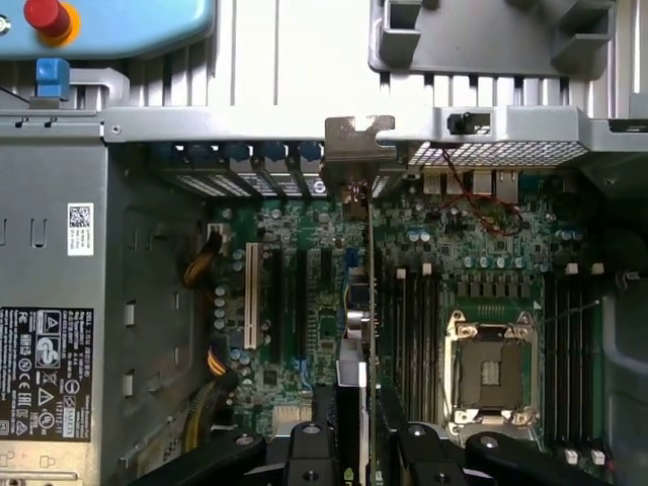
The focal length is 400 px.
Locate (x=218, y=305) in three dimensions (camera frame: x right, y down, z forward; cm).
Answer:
(-8.6, 4.7, 32.7)

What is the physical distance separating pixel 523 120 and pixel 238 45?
0.28m

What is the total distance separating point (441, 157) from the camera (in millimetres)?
273

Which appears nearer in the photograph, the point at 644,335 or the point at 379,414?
the point at 379,414

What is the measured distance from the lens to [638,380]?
0.29m

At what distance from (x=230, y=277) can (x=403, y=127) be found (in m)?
0.21

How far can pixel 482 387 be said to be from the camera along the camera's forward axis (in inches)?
12.79

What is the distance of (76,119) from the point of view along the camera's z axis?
0.19m

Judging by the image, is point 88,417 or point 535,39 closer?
point 88,417

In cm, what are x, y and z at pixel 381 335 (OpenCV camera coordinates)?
(4.8, 7.3, 33.1)

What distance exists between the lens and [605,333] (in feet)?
1.06

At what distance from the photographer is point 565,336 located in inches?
12.66

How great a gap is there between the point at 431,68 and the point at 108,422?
1.165ft

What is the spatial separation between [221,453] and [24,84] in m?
0.41

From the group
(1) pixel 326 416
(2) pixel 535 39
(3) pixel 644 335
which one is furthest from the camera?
(2) pixel 535 39

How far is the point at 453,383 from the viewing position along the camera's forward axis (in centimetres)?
32.6

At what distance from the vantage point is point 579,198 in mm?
326

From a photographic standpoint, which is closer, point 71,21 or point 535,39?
point 71,21

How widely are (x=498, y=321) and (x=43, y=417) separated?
1.024ft

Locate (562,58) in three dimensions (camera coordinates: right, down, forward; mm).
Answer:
(205, -162, 337)

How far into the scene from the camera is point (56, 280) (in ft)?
0.62

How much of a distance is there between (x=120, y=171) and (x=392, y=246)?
0.690 feet

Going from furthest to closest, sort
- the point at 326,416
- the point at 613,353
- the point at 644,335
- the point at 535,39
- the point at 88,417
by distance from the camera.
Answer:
the point at 535,39 > the point at 613,353 > the point at 644,335 > the point at 88,417 > the point at 326,416
